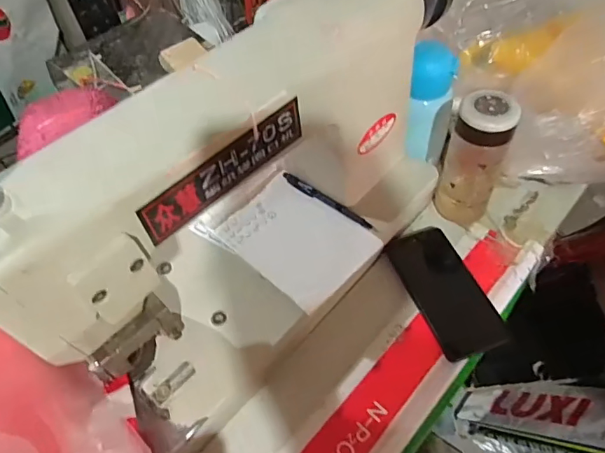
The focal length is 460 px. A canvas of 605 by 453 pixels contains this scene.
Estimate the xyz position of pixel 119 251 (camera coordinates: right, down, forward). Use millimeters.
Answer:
(-130, 18, 328)

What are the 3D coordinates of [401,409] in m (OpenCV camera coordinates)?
(0.103, 0.190, 0.481)

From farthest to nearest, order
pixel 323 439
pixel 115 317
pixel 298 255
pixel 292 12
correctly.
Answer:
1. pixel 298 255
2. pixel 323 439
3. pixel 292 12
4. pixel 115 317

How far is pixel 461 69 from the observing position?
62.4 centimetres

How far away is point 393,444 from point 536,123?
0.379 meters

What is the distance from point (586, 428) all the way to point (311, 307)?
0.657m

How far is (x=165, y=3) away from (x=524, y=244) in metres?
1.386

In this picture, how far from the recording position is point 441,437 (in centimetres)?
107.1

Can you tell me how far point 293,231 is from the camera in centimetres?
55.6

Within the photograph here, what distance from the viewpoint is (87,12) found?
1418 mm

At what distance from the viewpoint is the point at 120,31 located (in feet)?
4.867

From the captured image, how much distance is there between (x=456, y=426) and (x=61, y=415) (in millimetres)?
941

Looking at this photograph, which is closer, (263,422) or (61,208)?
(61,208)

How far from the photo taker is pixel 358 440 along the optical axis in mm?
466

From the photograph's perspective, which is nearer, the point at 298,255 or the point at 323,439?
the point at 323,439

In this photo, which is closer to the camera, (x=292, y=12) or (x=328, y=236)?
(x=292, y=12)

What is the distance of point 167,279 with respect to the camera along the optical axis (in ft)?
1.744

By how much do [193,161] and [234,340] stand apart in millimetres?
219

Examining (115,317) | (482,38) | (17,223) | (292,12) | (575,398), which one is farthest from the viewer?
(575,398)

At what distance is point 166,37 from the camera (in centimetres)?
141.6

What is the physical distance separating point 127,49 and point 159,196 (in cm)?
125.5

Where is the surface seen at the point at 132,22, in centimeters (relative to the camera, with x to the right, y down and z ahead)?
(-54.9, -66.3, 150.1)

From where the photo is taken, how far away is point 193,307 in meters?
0.513
